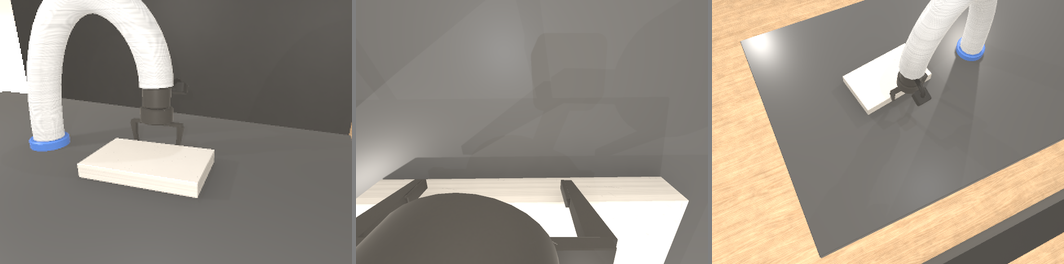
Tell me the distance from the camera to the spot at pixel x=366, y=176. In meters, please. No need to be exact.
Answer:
0.14
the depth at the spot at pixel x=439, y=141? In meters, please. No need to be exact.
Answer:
0.13
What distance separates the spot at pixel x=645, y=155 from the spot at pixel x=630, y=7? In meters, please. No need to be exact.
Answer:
0.10
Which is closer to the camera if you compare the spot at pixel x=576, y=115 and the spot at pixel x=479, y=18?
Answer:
spot at pixel x=479, y=18
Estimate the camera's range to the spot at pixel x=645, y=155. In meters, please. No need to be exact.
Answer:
0.14
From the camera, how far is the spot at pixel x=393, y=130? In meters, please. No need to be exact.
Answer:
0.13
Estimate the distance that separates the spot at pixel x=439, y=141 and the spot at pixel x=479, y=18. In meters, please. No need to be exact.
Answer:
0.09
